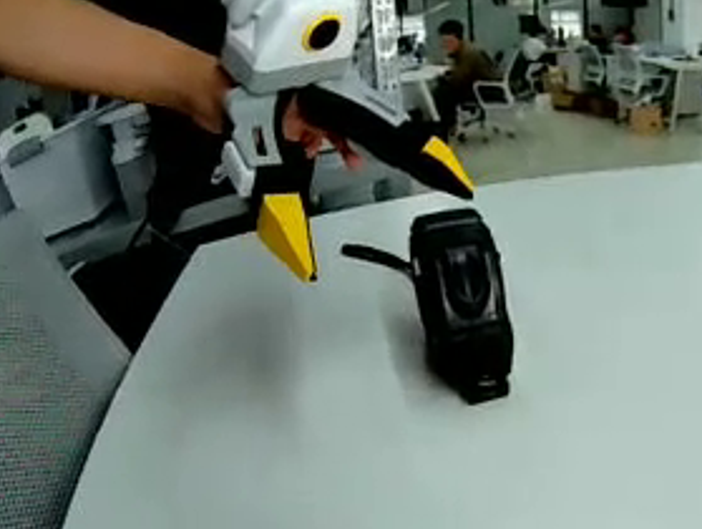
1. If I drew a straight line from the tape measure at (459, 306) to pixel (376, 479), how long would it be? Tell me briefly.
The segment joining the tape measure at (459, 306) and pixel (376, 479) has a length of 0.098 m.
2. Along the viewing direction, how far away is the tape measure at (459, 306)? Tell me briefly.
The z-distance from the camera to the tape measure at (459, 306) is 0.270 m.
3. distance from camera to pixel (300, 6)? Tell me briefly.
The distance between the lens and pixel (300, 6) is 0.285 m.
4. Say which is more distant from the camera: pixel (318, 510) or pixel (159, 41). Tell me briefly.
Of pixel (318, 510) and pixel (159, 41), the more remote from the camera is pixel (159, 41).
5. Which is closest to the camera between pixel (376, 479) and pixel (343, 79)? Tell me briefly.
Between pixel (343, 79) and pixel (376, 479), the nearer to the camera turns out to be pixel (376, 479).
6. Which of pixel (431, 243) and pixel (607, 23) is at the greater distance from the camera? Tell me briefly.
Between pixel (431, 243) and pixel (607, 23), the greater distance from the camera belongs to pixel (607, 23).
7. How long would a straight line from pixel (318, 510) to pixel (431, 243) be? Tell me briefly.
The Euclidean distance from pixel (318, 510) to pixel (431, 243) measures 0.148 m.
